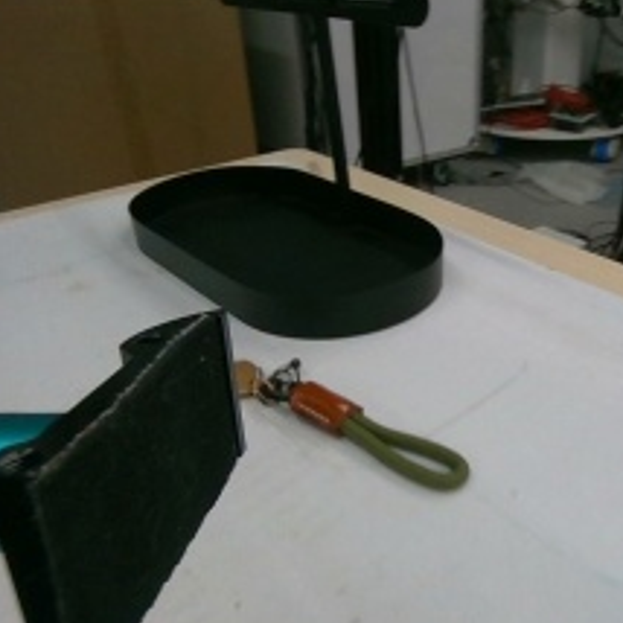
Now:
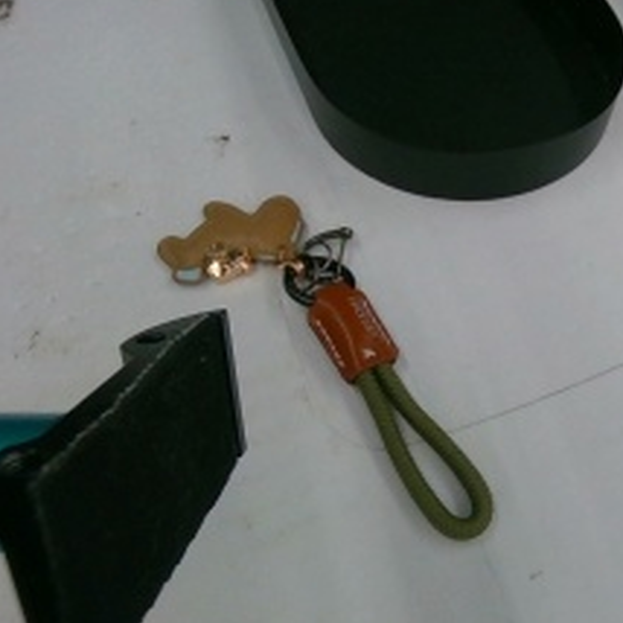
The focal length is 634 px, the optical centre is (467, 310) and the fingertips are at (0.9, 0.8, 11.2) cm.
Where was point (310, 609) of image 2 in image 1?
[366, 560]
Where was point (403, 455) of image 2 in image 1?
[391, 455]
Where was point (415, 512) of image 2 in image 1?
[412, 486]
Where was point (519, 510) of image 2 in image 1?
[484, 465]
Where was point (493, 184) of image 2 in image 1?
[379, 316]
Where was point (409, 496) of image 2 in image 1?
[404, 478]
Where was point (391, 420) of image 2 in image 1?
[375, 439]
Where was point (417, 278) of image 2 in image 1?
[355, 376]
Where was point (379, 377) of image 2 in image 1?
[356, 420]
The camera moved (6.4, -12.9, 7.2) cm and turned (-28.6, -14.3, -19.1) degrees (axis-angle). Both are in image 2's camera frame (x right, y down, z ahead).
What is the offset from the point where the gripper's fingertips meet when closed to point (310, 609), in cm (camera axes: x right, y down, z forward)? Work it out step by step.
In image 1: (366, 560)
Lens distortion: small
Without the rotation = (366, 560) rotated by (28.6, 14.3, 19.1) degrees = (507, 217)
Disparity in y = 217 - 609 = -392 px
Pixels from centre = 217 - 310 = -93 px
Depth = (focal length * move down - pixels from centre * move ahead) / disparity = (634 * (-12.9) - (-93) * 7.2) / (-392) = (-8178.6 - (-669.6)) / (-392) = -7509 / (-392) = 19.2 cm
Right of the camera: about -4.8 cm
Down from the camera: about 9.2 cm
From the fingertips = (right, down, depth) - fingertips = (-4.8, 9.2, 19.2) - (0.9, 0.8, 11.2) = (-5.7, 8.4, 8.0) cm
If I closed now, would that point be between the fingertips? no
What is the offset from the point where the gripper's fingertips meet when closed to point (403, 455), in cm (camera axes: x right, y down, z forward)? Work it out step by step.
In image 1: (391, 455)
Lens distortion: small
Without the rotation = (391, 455) rotated by (28.6, 14.3, 19.1) degrees = (561, 129)
Disparity in y = 129 - 455 = -326 px
Pixels from centre = 129 - 310 = -181 px
Depth = (focal length * move down - pixels from centre * move ahead) / disparity = (634 * (-12.9) - (-181) * 7.2) / (-326) = (-8178.6 - (-1303.2)) / (-326) = -6875.4 / (-326) = 21.1 cm
Right of the camera = (x - centre x) * depth / focal length = (403 - 467) * 21.1 / 634 = -2.1 cm
Down from the camera = (y - centre y) * depth / focal length = (455 - 310) * 21.1 / 634 = 4.8 cm
From the fingertips = (right, down, depth) - fingertips = (-2.1, 4.8, 21.1) - (0.9, 0.8, 11.2) = (-3.0, 4.0, 9.9) cm
If I closed now, would that point be between the fingertips? no
